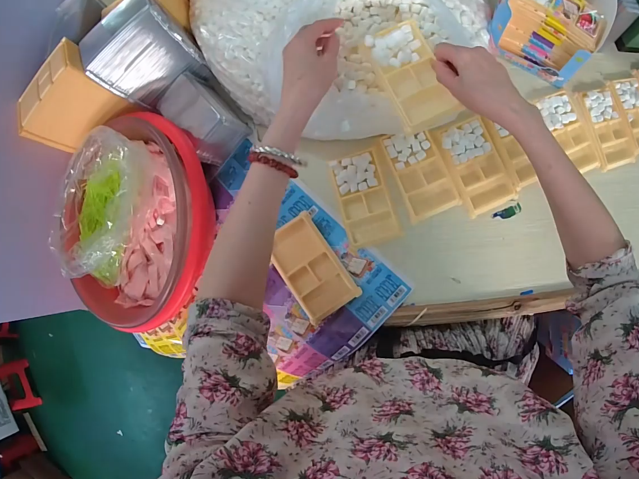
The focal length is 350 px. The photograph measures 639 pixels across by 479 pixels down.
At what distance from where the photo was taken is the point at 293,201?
51.0 centimetres

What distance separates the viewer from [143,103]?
0.499 metres

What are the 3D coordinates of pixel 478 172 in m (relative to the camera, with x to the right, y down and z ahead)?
(0.223, -0.094, 0.443)

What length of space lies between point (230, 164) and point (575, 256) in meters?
0.498

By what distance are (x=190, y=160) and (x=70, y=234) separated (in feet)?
0.821

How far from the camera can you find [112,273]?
465 millimetres

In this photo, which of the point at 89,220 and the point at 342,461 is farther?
the point at 89,220

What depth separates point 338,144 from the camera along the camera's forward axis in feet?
1.596

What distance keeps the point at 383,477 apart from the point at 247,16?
55.0cm

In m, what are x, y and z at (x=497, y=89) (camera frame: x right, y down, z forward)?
(0.168, -0.144, 0.277)

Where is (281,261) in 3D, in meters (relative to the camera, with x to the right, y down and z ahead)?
(-0.052, 0.031, 0.475)

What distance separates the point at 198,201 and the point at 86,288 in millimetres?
268

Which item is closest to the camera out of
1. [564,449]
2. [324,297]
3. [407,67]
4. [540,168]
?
[564,449]

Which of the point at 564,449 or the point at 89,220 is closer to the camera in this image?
the point at 564,449

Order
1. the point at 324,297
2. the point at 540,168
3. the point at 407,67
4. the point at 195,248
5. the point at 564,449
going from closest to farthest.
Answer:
the point at 564,449
the point at 540,168
the point at 407,67
the point at 195,248
the point at 324,297

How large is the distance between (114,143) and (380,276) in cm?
41.5

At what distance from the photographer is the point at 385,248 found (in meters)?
0.483

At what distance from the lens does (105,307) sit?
1.482ft

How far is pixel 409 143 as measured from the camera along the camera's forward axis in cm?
46.5

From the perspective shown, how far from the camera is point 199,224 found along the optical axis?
1.389 feet

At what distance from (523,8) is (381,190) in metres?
0.336

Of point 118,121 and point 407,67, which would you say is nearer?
point 407,67

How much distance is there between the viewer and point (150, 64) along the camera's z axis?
0.435 m
